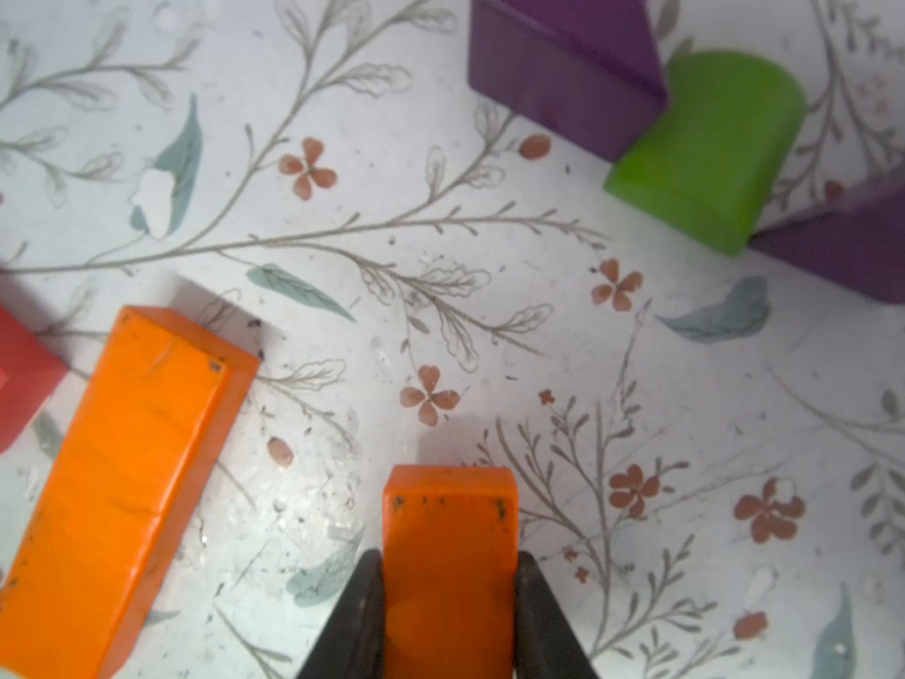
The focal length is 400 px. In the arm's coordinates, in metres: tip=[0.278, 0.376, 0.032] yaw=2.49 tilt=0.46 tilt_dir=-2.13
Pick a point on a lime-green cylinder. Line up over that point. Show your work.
Lime-green cylinder: at (700, 169)
Going straight down, the gripper lands at: (450, 578)
Gap right in the image ≈ 0.052 m
Gap up in the image ≈ 0.086 m
Image right, in the arm's axes = (cos(yaw), sin(yaw)) = (cos(2.49), sin(2.49)) = (-0.795, 0.606)
Image up, in the arm's axes = (-sin(yaw), cos(yaw)) = (-0.606, -0.795)
Move = gap right × image right + gap up × image up = 0.052 × (-0.795, 0.606) + 0.086 × (-0.606, -0.795) = (-0.093, -0.037) m
New position = tip + move = (0.278, 0.376) + (-0.093, -0.037) = (0.185, 0.339) m
Distance to move = √((-0.093)² + (-0.037)²) = 0.100 m
Lined up to begin with (within 0.02 m)? 0.100 ≥ 0.02, so no
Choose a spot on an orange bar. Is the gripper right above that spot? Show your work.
Orange bar: at (169, 385)
Going straight down, the gripper lands at: (450, 578)
Gap right in the image ≈ -0.066 m
Gap up in the image ≈ 0.043 m
Image right, in the arm's axes = (cos(yaw), sin(yaw)) = (cos(2.49), sin(2.49)) = (-0.795, 0.606)
Image up, in the arm's axes = (-sin(yaw), cos(yaw)) = (-0.606, -0.795)
Move = gap right × image right + gap up × image up = -0.066 × (-0.795, 0.606) + 0.043 × (-0.606, -0.795) = (0.026, -0.074) m
New position = tip + move = (0.278, 0.376) + (0.026, -0.074) = (0.304, 0.302) m
Distance to move = √(0.026² + (-0.074)²) = 0.078 m
Lined up (within 0.02 m)? 0.078 ≥ 0.02, so no
